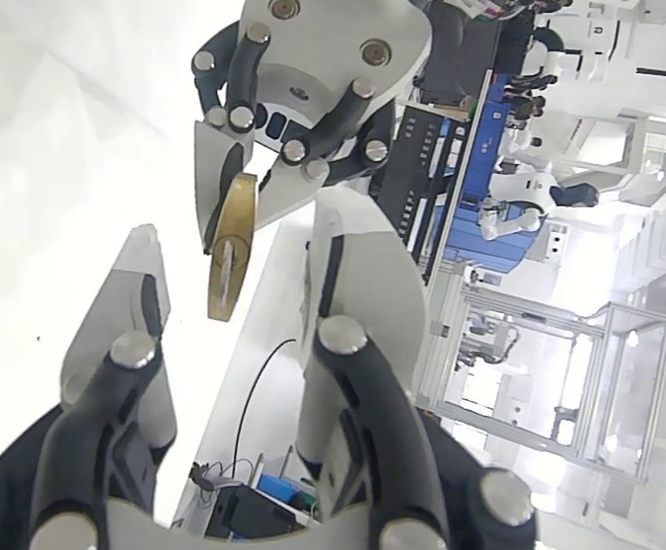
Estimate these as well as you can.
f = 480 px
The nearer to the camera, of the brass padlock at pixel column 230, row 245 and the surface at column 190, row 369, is the brass padlock at pixel column 230, row 245.
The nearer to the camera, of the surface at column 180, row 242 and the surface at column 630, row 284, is the surface at column 180, row 242.
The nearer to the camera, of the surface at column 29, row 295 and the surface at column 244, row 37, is the surface at column 244, row 37.
